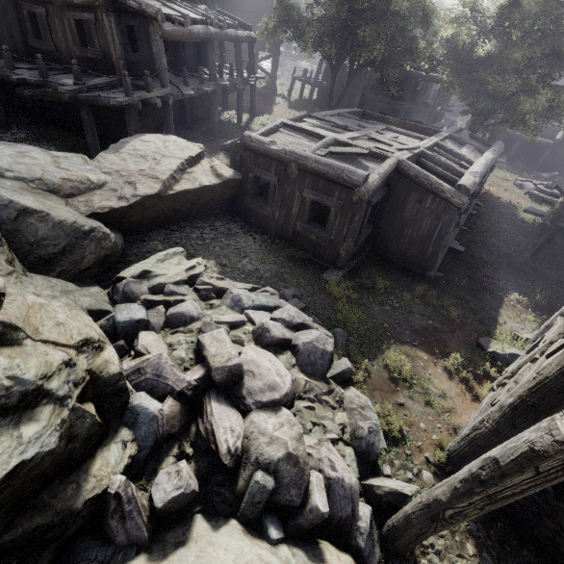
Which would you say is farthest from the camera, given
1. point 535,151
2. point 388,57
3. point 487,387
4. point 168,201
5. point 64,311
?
point 535,151

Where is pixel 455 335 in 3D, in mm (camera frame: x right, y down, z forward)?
(4968, 1522, 8929)

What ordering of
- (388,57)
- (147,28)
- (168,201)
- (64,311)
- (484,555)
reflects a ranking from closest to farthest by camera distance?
(64,311) < (484,555) < (168,201) < (147,28) < (388,57)

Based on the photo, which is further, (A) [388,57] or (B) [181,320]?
(A) [388,57]

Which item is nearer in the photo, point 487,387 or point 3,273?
point 3,273

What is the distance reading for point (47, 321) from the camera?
3626mm

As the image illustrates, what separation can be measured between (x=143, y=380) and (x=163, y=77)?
42.5ft

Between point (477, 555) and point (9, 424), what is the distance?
21.9 ft

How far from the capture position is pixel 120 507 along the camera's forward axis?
11.6 ft

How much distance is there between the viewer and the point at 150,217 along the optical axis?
9.30 m

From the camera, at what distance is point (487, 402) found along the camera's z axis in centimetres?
674

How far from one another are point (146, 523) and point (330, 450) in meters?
2.64

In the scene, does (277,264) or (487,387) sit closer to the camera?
(487,387)

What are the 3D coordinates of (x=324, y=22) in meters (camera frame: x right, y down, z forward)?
(2.87, -17.52, 20.65)

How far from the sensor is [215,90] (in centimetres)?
1661

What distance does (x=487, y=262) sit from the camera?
1268cm

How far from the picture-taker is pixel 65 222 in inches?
254

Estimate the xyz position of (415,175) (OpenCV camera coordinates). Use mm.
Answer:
(4154, -3333, 9662)

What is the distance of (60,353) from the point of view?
3356mm

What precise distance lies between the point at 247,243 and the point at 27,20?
45.5 feet

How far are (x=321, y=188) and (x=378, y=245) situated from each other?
11.4ft

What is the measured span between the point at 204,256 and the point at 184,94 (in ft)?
28.1

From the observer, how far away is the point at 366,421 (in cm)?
568
